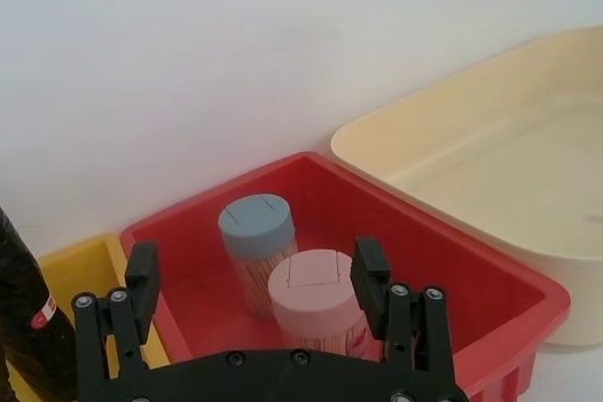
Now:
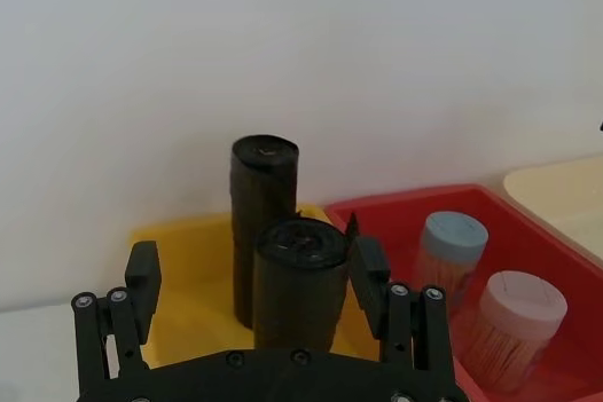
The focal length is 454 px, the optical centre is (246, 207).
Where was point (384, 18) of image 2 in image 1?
[117, 4]
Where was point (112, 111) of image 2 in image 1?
out of view
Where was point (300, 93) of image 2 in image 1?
[47, 114]
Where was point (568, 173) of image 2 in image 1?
[425, 112]
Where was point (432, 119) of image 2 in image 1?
[234, 98]
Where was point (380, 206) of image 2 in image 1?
[195, 213]
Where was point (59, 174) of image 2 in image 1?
out of view
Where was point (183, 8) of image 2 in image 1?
out of view
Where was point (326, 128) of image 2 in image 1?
[99, 144]
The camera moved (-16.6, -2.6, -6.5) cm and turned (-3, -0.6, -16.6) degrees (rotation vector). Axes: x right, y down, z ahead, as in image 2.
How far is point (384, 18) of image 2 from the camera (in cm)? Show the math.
Same point in image 1: (117, 4)
Lens distortion: small
With the camera's turn undone = (117, 4) rotated by (3, 0.6, 16.6) degrees = (187, -53)
Parallax in x = 187 - 384 = -197 px
Pixels from centre = 187 - 246 = -59 px
Depth = (focal length * move right - pixels from centre * move ahead) / parallax = (454 * (-16.6) - (-59) * (-6.5)) / (-197) = (-7536.4 - 383.5) / (-197) = -7919.9 / (-197) = 40.2 cm
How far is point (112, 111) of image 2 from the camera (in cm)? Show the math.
Same point in image 1: out of view, so can't triangulate
Depth: about 35.5 cm
